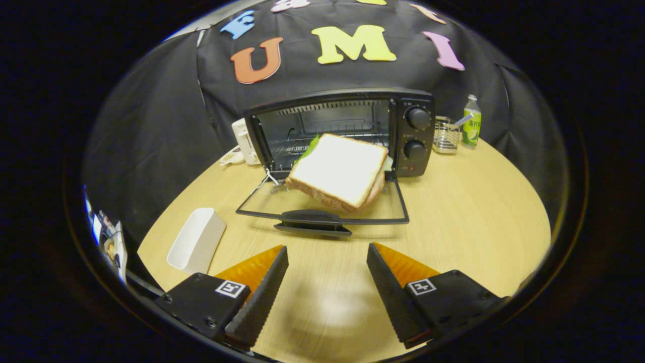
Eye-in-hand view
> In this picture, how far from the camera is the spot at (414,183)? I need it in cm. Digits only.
27.9
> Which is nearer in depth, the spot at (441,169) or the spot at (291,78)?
spot at (441,169)
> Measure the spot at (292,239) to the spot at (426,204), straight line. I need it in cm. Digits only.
21.9
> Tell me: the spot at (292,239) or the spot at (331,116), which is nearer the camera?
spot at (292,239)
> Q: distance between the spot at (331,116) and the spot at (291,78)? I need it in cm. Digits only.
39.5
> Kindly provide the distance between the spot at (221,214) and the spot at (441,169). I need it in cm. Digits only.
48.2
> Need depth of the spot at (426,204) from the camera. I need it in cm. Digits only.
23.4
